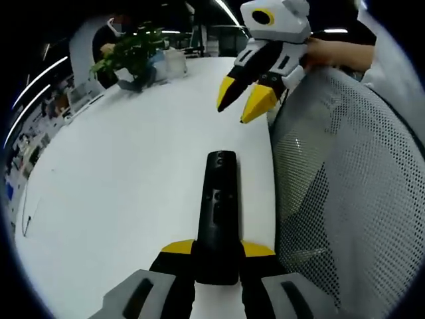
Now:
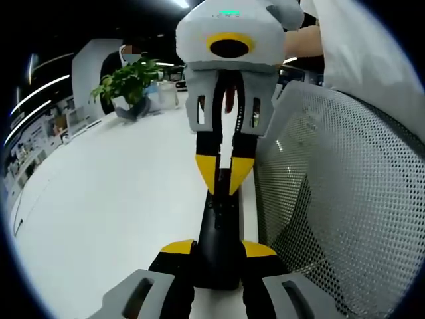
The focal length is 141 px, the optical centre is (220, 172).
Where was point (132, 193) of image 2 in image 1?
[141, 179]
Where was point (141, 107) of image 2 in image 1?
[146, 77]
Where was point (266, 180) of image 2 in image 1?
[283, 165]
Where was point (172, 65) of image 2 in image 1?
[179, 32]
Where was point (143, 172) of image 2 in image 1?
[152, 153]
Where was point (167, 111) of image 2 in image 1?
[175, 79]
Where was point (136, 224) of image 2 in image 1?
[149, 215]
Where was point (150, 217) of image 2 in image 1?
[163, 207]
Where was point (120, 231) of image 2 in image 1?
[132, 223]
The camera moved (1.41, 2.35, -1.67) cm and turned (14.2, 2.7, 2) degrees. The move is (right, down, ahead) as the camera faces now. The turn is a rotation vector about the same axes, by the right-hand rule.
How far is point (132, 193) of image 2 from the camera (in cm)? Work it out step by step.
Match in image 1: (141, 179)
Lens distortion: too large to triangulate
Estimated depth ≈ 17.7 cm
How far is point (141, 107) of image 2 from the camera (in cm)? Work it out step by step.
Match in image 1: (146, 77)
Lens distortion: too large to triangulate
Estimated depth ≈ 51.2 cm
